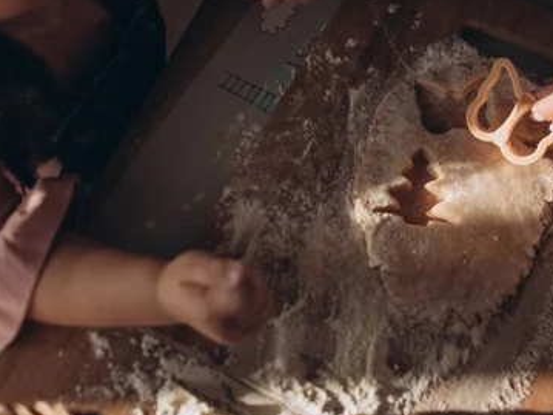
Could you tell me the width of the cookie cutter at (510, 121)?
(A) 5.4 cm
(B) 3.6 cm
(A) 5.4 cm

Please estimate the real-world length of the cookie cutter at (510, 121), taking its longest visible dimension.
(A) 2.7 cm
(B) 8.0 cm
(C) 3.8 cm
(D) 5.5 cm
(B) 8.0 cm

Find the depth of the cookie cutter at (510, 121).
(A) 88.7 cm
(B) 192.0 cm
(A) 88.7 cm

